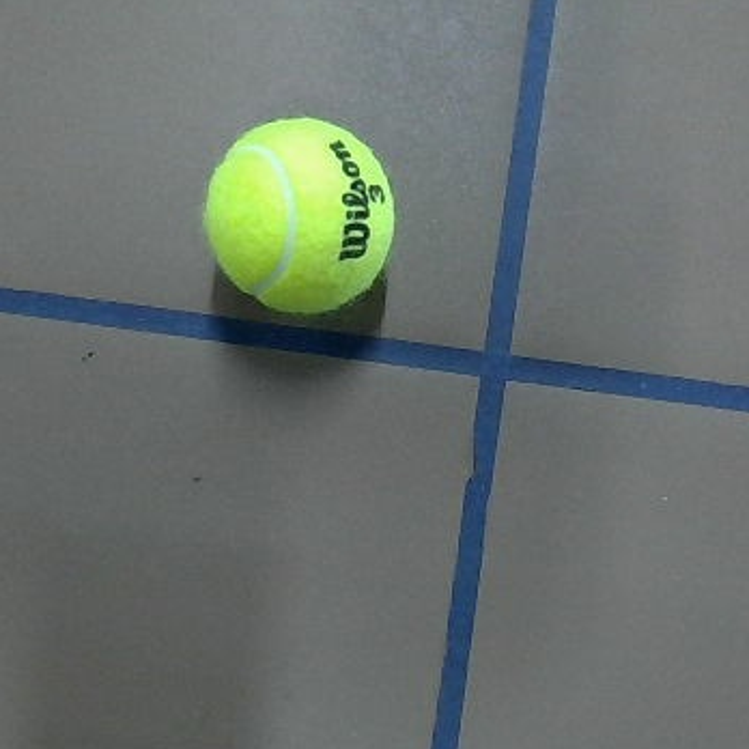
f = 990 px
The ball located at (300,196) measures 6.5 cm across.
